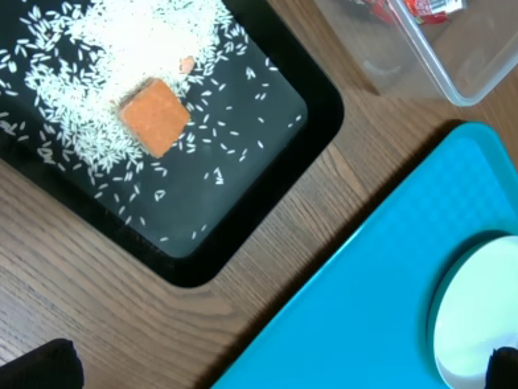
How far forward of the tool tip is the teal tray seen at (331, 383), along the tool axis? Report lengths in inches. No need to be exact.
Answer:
9 in
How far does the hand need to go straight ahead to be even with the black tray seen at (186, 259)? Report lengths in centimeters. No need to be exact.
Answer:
21 cm
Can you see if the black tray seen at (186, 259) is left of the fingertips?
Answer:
yes
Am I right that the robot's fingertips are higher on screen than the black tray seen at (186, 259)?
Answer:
no
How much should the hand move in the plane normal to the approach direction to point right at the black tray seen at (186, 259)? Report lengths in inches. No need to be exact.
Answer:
left: 3 in and down: 4 in
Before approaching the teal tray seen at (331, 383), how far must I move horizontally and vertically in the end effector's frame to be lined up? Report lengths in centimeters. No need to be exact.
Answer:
right: 5 cm and down: 26 cm
